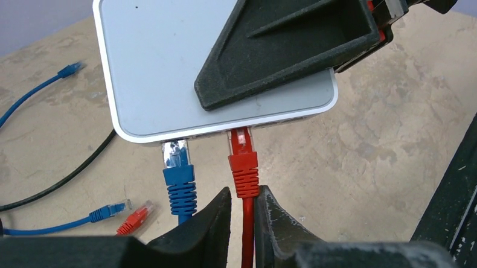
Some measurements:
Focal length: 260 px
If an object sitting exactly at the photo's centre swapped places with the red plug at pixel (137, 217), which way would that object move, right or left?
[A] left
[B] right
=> A
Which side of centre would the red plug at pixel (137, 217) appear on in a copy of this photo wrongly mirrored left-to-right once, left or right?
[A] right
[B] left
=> A
